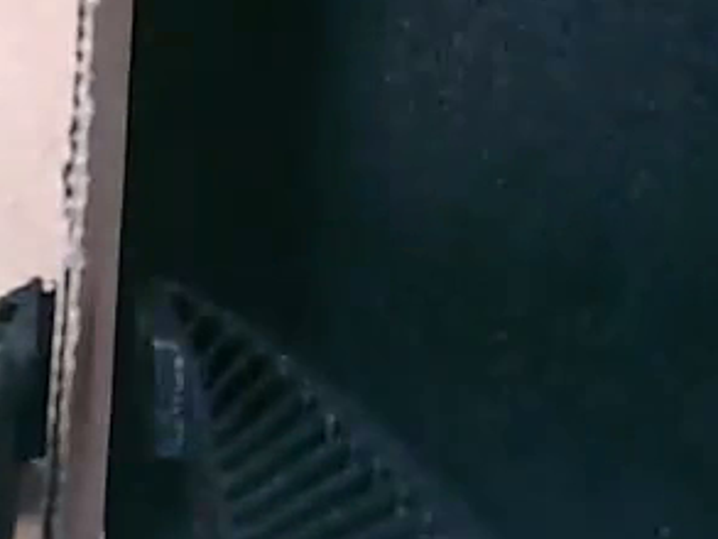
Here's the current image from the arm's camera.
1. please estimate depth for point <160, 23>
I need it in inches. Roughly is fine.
Somewhere near 6 in.
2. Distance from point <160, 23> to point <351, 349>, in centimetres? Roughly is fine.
My estimate is 5 cm.
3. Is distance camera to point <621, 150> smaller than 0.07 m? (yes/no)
No
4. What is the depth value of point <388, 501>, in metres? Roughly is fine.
Around 0.10 m.
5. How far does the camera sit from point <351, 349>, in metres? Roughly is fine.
Looks like 0.16 m.
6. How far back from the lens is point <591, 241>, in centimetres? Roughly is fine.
Roughly 16 cm.
